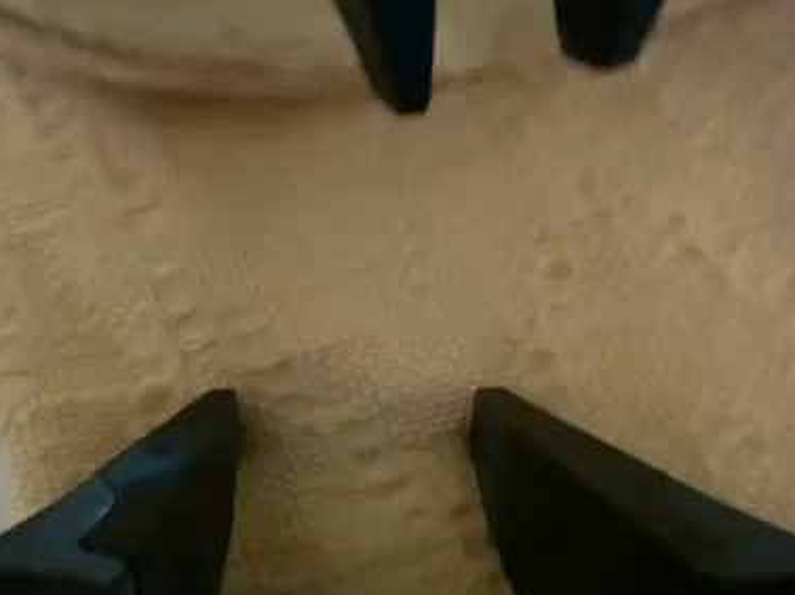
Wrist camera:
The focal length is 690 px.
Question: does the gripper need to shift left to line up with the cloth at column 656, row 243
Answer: No

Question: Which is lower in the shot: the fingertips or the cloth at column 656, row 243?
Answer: The fingertips.

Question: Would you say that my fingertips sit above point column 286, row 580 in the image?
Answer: Yes.

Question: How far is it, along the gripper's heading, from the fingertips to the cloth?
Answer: Approximately 1.8 centimetres.

